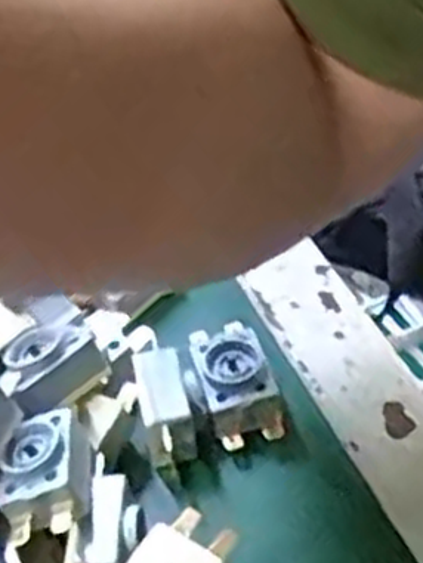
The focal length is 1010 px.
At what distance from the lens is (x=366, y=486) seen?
352 mm

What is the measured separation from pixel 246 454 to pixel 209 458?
0.014 metres

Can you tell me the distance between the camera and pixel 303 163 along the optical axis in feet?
0.946

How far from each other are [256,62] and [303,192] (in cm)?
4.5

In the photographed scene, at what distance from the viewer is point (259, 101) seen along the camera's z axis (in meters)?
0.262

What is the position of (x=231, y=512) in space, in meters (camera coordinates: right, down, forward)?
(0.007, 0.083, 0.358)

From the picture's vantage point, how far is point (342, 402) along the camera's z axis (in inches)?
15.05

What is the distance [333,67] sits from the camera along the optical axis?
0.288 m

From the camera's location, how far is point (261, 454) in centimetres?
36.9

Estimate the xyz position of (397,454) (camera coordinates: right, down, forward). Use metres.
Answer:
(0.067, 0.062, 0.362)

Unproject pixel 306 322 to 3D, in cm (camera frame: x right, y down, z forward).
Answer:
(3.9, 1.7, 41.3)

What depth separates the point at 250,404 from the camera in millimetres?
369

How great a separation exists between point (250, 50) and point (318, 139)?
0.039 meters

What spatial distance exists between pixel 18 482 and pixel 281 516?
93 mm

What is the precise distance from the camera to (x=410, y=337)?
0.685m

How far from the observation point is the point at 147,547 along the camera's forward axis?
1.050ft

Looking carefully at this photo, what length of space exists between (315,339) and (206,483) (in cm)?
7.9

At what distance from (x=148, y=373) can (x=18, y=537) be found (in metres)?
0.078
